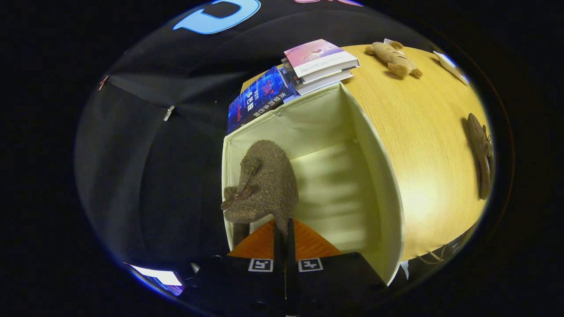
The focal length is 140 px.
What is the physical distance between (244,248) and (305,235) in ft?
0.167

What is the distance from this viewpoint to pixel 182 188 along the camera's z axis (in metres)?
0.637

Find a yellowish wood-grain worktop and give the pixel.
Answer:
(423,132)

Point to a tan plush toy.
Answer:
[394,57]

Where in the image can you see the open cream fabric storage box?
(379, 176)

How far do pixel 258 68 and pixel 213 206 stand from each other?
0.921 meters

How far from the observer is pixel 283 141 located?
252 mm

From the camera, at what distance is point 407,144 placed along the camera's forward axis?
0.717ft

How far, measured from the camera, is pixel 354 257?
6.2 centimetres

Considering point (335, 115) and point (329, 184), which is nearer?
point (335, 115)

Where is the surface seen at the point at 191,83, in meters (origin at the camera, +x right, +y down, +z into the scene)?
(-0.543, -0.532, 0.568)

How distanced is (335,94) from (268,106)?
10.65 inches

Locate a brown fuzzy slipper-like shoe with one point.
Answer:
[264,182]

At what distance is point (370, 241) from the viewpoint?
0.665 ft

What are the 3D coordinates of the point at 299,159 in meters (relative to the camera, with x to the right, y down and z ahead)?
(0.031, -0.012, 0.330)

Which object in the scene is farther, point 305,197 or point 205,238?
point 205,238

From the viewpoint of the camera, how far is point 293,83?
32.8 cm

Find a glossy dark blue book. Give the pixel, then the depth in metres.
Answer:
(258, 99), 0.384 metres

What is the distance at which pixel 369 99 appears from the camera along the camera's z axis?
28.2 cm

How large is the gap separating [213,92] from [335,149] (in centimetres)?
81.5

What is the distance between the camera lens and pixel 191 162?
0.716m

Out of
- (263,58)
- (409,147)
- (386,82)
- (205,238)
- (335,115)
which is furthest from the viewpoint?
(205,238)
